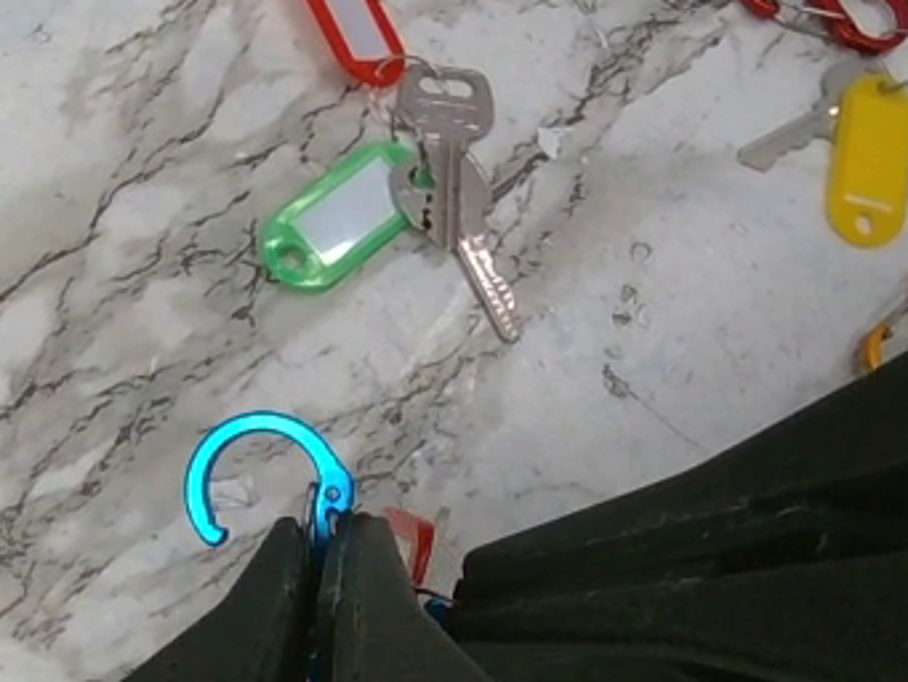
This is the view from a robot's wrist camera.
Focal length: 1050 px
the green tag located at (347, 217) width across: 2 cm
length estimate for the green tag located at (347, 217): 4 cm
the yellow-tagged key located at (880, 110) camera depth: 28 cm
